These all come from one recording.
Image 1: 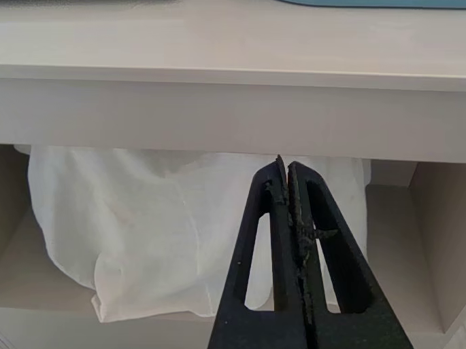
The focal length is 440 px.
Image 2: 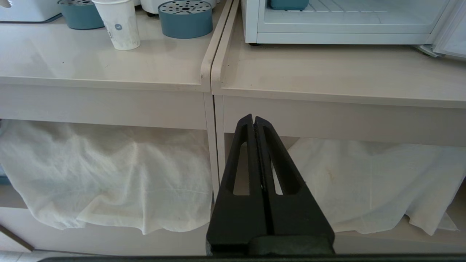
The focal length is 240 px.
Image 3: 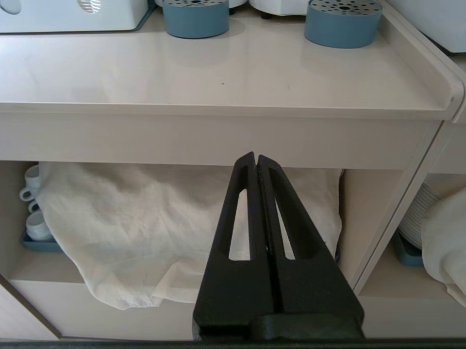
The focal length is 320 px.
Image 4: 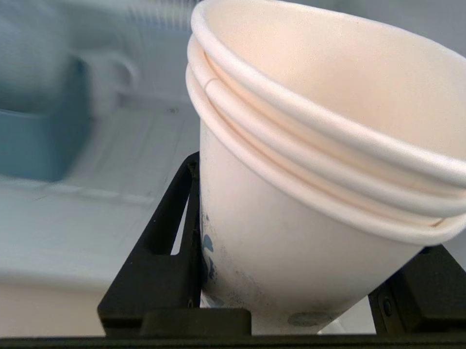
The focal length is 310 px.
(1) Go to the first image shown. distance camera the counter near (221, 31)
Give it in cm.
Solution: That's 43.3 centimetres.
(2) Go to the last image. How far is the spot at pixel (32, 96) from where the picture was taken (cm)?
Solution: Looks like 23.2 centimetres.
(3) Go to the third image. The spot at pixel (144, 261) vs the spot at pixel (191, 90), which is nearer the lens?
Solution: The spot at pixel (191, 90) is closer.
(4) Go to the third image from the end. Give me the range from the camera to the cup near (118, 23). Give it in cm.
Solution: Maybe 43.5 centimetres.
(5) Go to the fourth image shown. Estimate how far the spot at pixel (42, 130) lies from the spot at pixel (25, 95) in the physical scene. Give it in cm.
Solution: Roughly 2.9 centimetres in a straight line.
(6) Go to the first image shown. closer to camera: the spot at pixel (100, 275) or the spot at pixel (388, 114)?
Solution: I'd say the spot at pixel (388, 114).
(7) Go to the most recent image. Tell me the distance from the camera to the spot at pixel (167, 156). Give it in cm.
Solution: Depth: 31.7 centimetres.
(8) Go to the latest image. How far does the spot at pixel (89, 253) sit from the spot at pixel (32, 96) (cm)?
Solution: That's roughly 12.0 centimetres.
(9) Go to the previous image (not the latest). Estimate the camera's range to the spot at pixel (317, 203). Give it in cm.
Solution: Roughly 69.3 centimetres.
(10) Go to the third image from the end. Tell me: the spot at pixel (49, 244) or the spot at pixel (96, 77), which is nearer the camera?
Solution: It looks like the spot at pixel (96, 77) is nearer.
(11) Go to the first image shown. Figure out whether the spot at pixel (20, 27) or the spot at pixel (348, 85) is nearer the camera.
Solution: The spot at pixel (348, 85) sits closer.
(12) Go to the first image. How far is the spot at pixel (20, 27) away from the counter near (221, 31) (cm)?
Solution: Just about 19.5 centimetres.
